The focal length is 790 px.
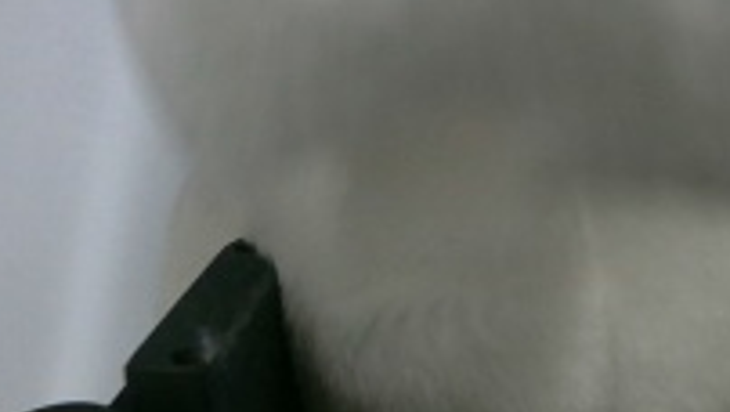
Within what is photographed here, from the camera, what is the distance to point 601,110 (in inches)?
3.01

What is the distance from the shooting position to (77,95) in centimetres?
25.4

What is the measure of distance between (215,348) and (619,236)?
4.1cm

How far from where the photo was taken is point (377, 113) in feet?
0.272

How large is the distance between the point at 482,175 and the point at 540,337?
0.058 ft

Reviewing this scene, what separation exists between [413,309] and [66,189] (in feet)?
0.607

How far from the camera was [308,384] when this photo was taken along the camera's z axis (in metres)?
0.090

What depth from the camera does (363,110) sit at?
0.083 metres

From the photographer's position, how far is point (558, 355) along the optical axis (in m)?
0.078

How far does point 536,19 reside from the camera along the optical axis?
0.247ft

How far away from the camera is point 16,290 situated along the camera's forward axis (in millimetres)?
235

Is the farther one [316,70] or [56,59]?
[56,59]

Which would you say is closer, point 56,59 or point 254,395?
point 254,395

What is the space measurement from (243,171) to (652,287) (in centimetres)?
4.8

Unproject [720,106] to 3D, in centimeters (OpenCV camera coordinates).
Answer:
(3.5, -1.0, 7.4)

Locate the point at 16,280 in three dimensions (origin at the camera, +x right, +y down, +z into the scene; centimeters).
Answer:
(-9.6, 2.1, 23.6)
